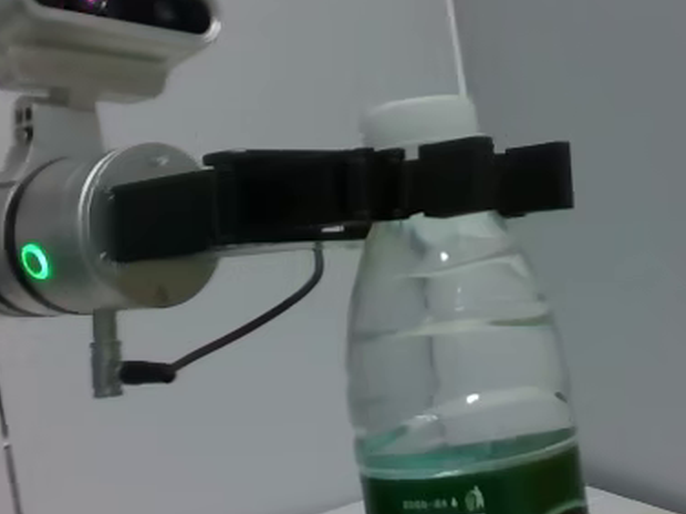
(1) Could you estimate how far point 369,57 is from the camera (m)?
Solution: 0.898 metres.
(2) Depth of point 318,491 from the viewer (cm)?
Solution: Depth: 89.0 centimetres.
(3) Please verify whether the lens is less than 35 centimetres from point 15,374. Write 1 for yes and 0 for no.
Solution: 0
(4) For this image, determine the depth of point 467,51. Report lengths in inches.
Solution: I'd estimate 35.9 inches.
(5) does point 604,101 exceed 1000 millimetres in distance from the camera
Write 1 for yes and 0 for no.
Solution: 0
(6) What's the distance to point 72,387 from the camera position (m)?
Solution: Maybe 0.824 metres.
